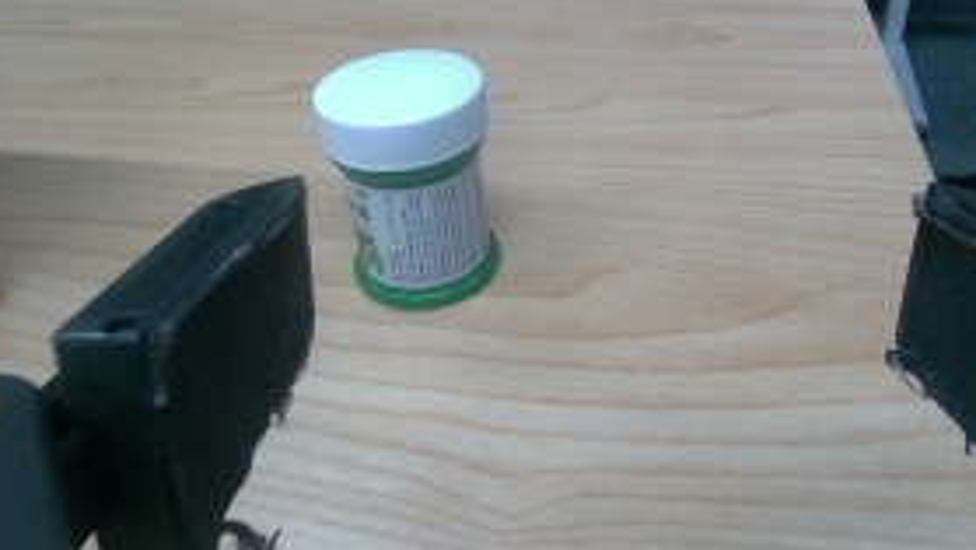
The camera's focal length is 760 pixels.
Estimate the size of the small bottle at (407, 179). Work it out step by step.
Real span ~ 6.4 cm
Opposite edges: (396, 50), (418, 305)
Span in the image = sqrt((418 - 396)**2 + (305 - 50)**2) = 256 px
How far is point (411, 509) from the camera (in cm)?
14.5
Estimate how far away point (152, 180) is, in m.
0.25
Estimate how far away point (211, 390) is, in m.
0.07
